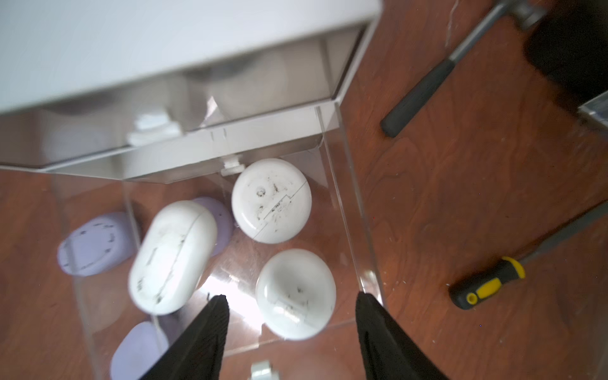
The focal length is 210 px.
Q1. Which direction, right or left, takes the gripper farther from the hammer at (424, 88)?
1. right
2. left
A1. 2

Q2. Can you tell me whether the yellow-and-black screwdriver at (487, 283) is within 100 millimeters of the gripper's fingertips in a straight line?
1. Yes
2. No
A2. 2

Q3. Direction in the image for moving the yellow-and-black screwdriver at (487, 283) to the hammer at (424, 88)? Pick up or down.
1. up
2. down
A3. 1

Q4. Does pushing the gripper 70 millimeters ahead make its fingertips undershoot the hammer at (424, 88)?
1. No
2. Yes
A4. 2

